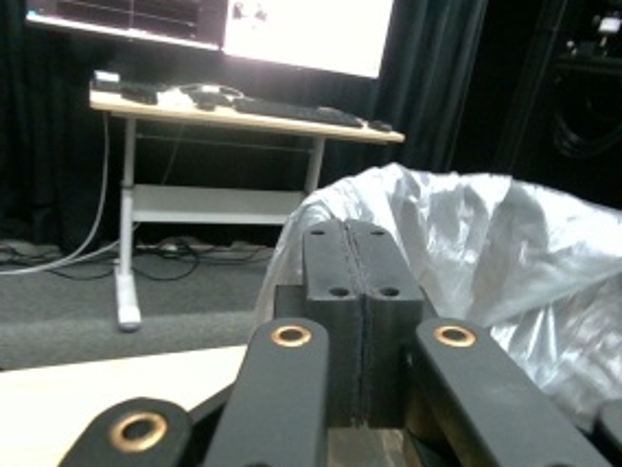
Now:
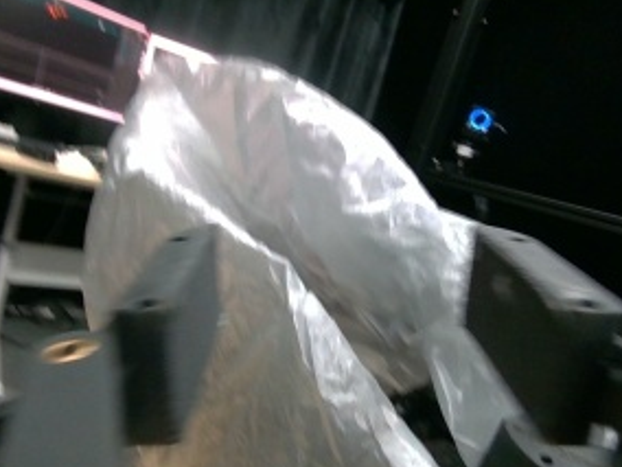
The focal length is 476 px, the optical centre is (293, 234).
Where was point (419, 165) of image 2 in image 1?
[548, 53]
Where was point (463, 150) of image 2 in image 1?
[608, 24]
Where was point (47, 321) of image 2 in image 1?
[173, 256]
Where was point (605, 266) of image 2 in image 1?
out of view
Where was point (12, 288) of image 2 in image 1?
[136, 225]
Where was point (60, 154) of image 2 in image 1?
[161, 94]
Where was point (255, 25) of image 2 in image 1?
out of view
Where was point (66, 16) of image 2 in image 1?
out of view
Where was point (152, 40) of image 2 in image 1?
out of view
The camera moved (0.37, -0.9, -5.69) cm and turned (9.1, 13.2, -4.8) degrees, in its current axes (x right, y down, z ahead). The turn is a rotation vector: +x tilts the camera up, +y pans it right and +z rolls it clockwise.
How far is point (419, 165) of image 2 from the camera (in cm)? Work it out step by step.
Match in image 1: (548, 53)
Lens distortion: small
Corrected for the turn = (548, 53) rotated by (-9.1, -13.2, 4.8) degrees = (422, 162)
Parallax in x = 422 - 419 = 3 px, too small to triangulate
Estimated depth ≈ 155.6 cm
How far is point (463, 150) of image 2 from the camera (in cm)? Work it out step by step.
Match in image 1: (608, 24)
Lens distortion: small
Corrected for the turn = (608, 24) rotated by (-9.1, -13.2, 4.8) degrees = (469, 145)
Parallax in x = 469 - 463 = 6 px, too small to triangulate
Estimated depth ≈ 148.3 cm
